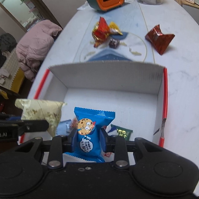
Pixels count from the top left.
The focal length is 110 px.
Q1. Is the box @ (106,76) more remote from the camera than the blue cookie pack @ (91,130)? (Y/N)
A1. Y

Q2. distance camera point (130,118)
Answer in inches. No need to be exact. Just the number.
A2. 10

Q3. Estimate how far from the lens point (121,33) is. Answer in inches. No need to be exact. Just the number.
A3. 16

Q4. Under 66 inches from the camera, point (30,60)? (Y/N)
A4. Y

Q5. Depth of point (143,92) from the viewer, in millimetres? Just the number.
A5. 275

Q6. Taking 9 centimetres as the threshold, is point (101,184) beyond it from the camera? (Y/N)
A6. N

